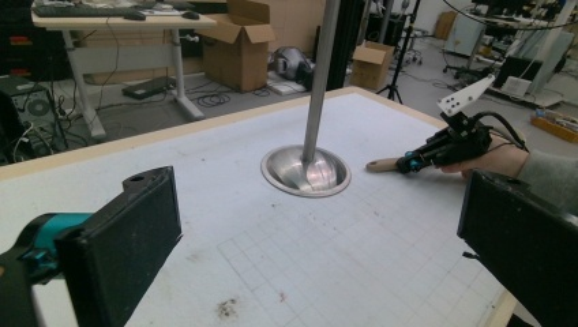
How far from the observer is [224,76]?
96.64 inches

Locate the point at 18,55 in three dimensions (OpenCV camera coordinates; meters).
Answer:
(-1.843, -0.733, 2.006)

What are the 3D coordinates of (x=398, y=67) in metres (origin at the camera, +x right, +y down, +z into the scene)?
(0.782, -0.670, 2.076)

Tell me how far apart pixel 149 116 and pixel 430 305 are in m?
1.974

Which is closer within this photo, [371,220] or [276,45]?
[371,220]

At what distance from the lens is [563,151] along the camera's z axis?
2.180 meters

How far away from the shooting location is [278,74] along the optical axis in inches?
106.96

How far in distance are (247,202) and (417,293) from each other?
0.764 ft

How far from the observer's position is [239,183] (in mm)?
441

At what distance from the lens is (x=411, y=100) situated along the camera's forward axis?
277.2 centimetres

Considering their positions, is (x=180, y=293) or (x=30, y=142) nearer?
(x=180, y=293)

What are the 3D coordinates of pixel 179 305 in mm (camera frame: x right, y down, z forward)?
(-102, 135, 276)

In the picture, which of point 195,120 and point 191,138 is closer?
point 191,138

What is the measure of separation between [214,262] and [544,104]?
3.741 meters

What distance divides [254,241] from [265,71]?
7.480ft

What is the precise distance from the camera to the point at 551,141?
233.9cm

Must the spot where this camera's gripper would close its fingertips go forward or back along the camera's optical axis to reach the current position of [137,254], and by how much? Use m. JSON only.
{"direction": "back", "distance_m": 0.046}

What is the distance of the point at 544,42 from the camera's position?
9.182 ft

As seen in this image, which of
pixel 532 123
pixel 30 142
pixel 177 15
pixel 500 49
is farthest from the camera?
pixel 500 49

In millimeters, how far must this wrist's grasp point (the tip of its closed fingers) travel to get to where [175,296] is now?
241

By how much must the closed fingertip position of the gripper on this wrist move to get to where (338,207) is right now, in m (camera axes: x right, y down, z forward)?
(0.062, 0.058, 0.307)

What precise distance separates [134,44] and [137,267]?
7.830 ft

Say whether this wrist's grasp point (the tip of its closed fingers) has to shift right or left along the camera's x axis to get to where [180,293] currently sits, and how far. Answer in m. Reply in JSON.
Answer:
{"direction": "left", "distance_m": 0.115}

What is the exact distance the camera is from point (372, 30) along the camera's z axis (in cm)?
351.4

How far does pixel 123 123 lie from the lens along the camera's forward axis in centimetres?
180.1

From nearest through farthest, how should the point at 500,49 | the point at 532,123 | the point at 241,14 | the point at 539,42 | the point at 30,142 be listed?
1. the point at 30,142
2. the point at 241,14
3. the point at 532,123
4. the point at 539,42
5. the point at 500,49

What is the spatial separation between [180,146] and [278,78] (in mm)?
2312
